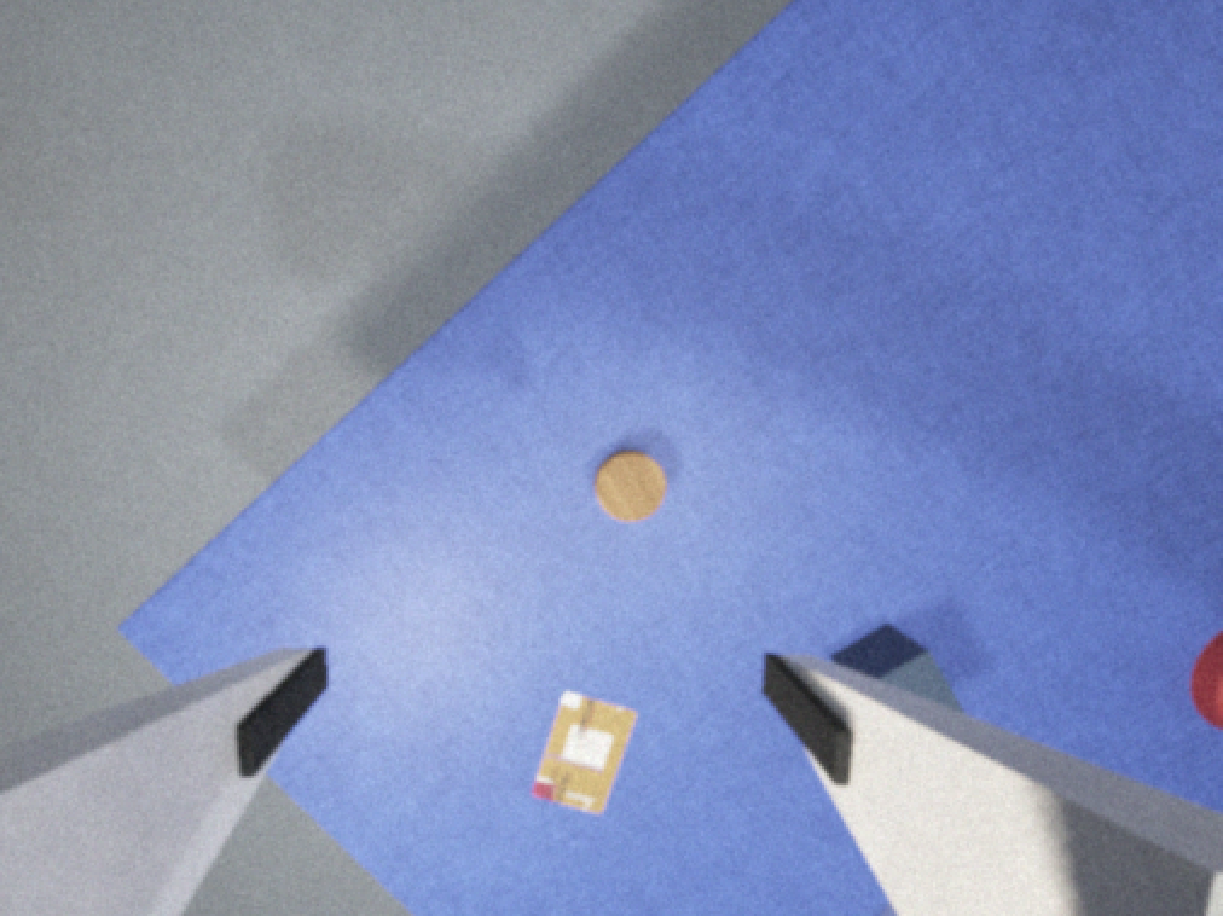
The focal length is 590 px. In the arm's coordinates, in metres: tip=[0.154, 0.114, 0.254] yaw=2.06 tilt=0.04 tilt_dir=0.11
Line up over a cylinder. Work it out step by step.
Cylinder: at (629, 484)
Where the gripper would land: (554, 482)
Error right in the picture ~ 0.046 m
Error up in the picture ~ 0.004 m
Picture right, in the arm's axes = (cos(yaw), sin(yaw)) = (cos(2.06), sin(2.06)) = (-0.470, 0.883)
Picture up, in the arm's axes = (-sin(yaw), cos(yaw)) = (-0.883, -0.470)
Move = error right * picture right + error up * picture up = 0.046 * (-0.470, 0.883) + 0.004 * (-0.883, -0.470) = (-0.025, 0.039) m
New position = tip + move = (0.154, 0.114) + (-0.025, 0.039) = (0.129, 0.153) m
Distance to move = sqrt((-0.025)**2 + 0.039**2) = 0.046 m
Lined up to begin with (within 0.02 m)? 0.046 >= 0.02, so no
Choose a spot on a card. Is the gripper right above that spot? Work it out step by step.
Card: at (583, 752)
Where the gripper would land: (554, 482)
Error right in the picture ~ 0.024 m
Error up in the picture ~ -0.194 m
Picture right, in the arm's axes = (cos(yaw), sin(yaw)) = (cos(2.06), sin(2.06)) = (-0.470, 0.883)
Picture up, in the arm's axes = (-sin(yaw), cos(yaw)) = (-0.883, -0.470)
Move = error right * picture right + error up * picture up = 0.024 * (-0.470, 0.883) + (-0.194) * (-0.883, -0.470) = (0.160, 0.112) m
New position = tip + move = (0.154, 0.114) + (0.160, 0.112) = (0.314, 0.226) m
Distance to move = sqrt(0.160**2 + 0.112**2) = 0.195 m
Lined up (within 0.02 m)? 0.195 >= 0.02, so no
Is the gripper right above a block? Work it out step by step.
Block: at (897, 665)
Where the gripper would land: (554, 482)
Error right in the picture ~ 0.211 m
Error up in the picture ~ -0.102 m
Picture right, in the arm's axes = (cos(yaw), sin(yaw)) = (cos(2.06), sin(2.06)) = (-0.470, 0.883)
Picture up, in the arm's axes = (-sin(yaw), cos(yaw)) = (-0.883, -0.470)
Move = error right * picture right + error up * picture up = 0.211 * (-0.470, 0.883) + (-0.102) * (-0.883, -0.470) = (-0.009, 0.234) m
New position = tip + move = (0.154, 0.114) + (-0.009, 0.234) = (0.145, 0.348) m
Distance to move = sqrt((-0.009)**2 + 0.234**2) = 0.234 m
Lined up (within 0.02 m)? 0.234 >= 0.02, so no
